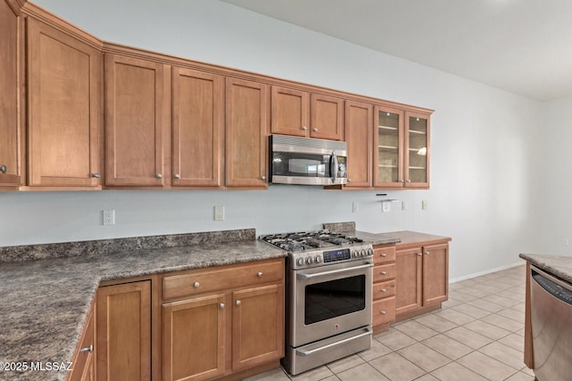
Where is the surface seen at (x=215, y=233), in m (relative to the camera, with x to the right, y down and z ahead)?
(-0.63, 0.39, 2.64)

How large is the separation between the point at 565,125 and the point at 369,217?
4630 millimetres

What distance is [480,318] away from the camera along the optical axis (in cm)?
329

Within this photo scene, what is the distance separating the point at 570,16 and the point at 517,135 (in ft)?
9.49

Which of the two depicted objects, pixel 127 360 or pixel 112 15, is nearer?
pixel 127 360

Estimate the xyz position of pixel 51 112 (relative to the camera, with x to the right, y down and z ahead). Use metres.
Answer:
(-1.35, -0.45, 1.69)

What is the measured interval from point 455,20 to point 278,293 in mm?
3110

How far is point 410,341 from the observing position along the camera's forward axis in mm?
2785

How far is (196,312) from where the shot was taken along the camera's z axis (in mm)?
1958

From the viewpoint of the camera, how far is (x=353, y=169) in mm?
3055

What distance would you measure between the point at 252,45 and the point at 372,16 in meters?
1.22

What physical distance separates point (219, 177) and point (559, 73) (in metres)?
5.11

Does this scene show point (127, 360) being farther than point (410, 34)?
No

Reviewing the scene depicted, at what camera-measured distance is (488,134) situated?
190 inches

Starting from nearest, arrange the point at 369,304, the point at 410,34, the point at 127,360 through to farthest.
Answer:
1. the point at 127,360
2. the point at 369,304
3. the point at 410,34

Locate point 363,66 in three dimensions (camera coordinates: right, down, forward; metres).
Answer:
(0.94, -1.50, 3.56)

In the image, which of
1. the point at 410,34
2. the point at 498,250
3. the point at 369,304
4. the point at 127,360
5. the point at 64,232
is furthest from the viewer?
the point at 498,250

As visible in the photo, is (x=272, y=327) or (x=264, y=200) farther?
(x=264, y=200)

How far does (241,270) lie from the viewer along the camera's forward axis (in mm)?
2109

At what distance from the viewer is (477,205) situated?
15.5 ft

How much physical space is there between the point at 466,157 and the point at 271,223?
342 centimetres

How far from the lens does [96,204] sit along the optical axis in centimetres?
223

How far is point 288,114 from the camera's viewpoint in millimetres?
2663
